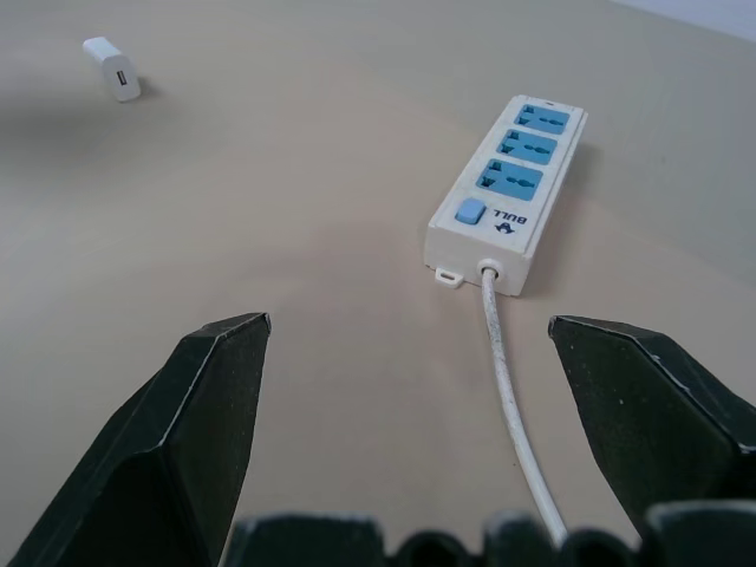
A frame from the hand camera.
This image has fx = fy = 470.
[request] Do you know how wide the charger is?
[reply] ~24 millimetres
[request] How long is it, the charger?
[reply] ~62 millimetres
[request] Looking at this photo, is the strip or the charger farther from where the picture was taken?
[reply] the charger
